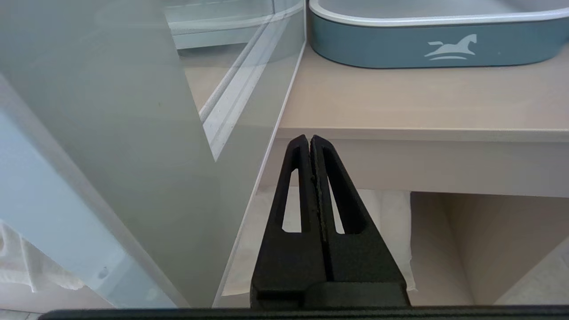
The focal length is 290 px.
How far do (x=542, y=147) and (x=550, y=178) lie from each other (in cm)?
5.6

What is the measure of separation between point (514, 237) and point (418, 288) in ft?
0.768

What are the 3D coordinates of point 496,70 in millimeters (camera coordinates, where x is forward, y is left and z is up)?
(345, -254, 110)

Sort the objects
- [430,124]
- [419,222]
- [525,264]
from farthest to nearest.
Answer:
1. [419,222]
2. [525,264]
3. [430,124]

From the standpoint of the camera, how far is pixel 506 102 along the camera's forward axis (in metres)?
0.297

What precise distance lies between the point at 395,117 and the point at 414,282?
20.11 inches

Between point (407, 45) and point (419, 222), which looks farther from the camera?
point (419, 222)

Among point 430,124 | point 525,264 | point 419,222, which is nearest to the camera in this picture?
point 430,124

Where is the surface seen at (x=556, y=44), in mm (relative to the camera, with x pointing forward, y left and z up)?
(337, -317, 137)

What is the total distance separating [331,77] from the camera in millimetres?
360

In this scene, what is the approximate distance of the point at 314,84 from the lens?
35.0 cm

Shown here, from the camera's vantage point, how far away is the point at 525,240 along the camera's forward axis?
466mm

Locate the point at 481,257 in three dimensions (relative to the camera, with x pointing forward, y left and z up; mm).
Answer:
(589, -402, -197)

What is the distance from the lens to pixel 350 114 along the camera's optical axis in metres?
0.303

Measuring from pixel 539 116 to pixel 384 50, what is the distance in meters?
0.171

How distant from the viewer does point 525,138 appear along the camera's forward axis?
27.2cm

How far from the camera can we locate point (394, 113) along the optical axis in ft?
0.981

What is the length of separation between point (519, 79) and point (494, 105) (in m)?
0.070

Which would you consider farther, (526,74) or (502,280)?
(502,280)

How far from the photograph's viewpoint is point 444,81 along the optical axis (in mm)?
335

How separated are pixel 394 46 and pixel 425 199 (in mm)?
563

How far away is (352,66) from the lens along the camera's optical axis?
37.8 cm

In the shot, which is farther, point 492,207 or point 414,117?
point 492,207
